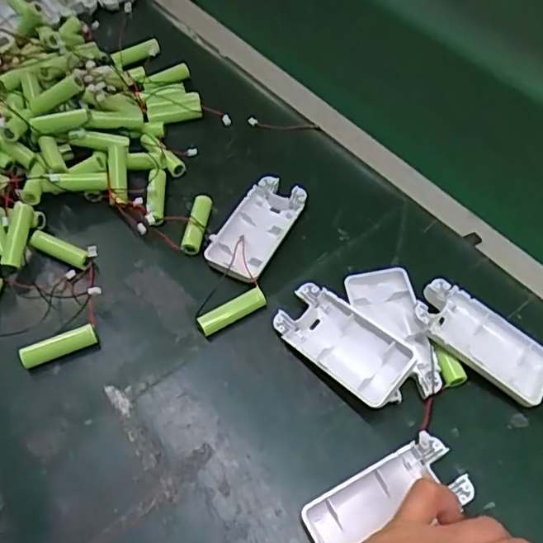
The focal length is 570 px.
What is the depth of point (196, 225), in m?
0.429
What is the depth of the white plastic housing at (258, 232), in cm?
43.3
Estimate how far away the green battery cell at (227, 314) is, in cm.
39.6
